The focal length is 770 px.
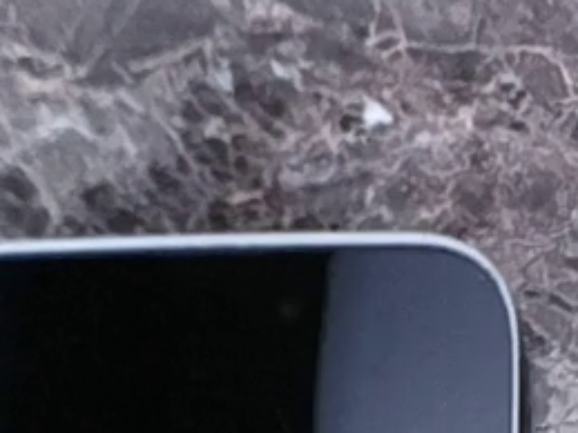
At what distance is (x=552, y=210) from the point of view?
112 mm

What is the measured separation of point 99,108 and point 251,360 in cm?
4.3

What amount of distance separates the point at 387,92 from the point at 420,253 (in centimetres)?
2.9

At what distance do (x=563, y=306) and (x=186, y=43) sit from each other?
67 mm

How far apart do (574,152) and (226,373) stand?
0.066m

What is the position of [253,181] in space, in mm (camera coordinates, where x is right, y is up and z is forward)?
(-5, 5, 106)

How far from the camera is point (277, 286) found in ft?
0.291

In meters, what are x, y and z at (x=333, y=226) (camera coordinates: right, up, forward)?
(0.006, -0.001, 0.106)

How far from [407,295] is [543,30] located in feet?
0.178

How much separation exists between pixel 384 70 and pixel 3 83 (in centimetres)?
5.5

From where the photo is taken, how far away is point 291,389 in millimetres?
87

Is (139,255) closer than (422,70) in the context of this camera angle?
Yes

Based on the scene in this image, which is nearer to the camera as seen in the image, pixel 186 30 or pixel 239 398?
pixel 239 398

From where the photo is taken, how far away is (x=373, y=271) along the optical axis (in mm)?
92

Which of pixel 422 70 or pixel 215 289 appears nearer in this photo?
pixel 215 289

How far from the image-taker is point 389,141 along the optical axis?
0.360 ft

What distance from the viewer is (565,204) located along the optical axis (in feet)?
0.369

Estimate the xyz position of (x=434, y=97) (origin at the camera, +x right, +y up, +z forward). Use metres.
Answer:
(0.021, 0.018, 0.112)

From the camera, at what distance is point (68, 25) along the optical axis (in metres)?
0.106

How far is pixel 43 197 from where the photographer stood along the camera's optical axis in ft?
0.331

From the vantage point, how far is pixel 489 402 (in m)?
0.092
